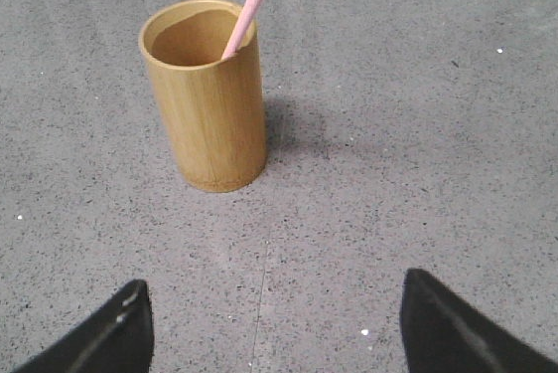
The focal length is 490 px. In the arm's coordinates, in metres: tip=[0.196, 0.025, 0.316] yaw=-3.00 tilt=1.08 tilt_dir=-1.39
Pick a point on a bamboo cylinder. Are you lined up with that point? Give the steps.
Bamboo cylinder: pixel (209, 96)
Going straight down, the gripper lands: below the image
Error right in the image ≈ -0.052 m
Error up in the image ≈ 0.199 m
Image right, in the arm's axes = (cos(yaw), sin(yaw)) = (cos(-3.00), sin(-3.00)) = (-0.990, -0.141)
Image up, in the arm's axes = (-sin(yaw), cos(yaw)) = (0.141, -0.990)
Move = error right × image right + error up × image up = -0.052 × (-0.990, -0.141) + 0.199 × (0.141, -0.990) = (0.080, -0.190) m
Target = tip + move = (0.196, 0.025) + (0.080, -0.190) = (0.276, -0.165) m
Length of the move = √(0.080² + (-0.190)²) = 0.206 m
Lined up (within 0.02 m)? 0.206 ≥ 0.02, so no
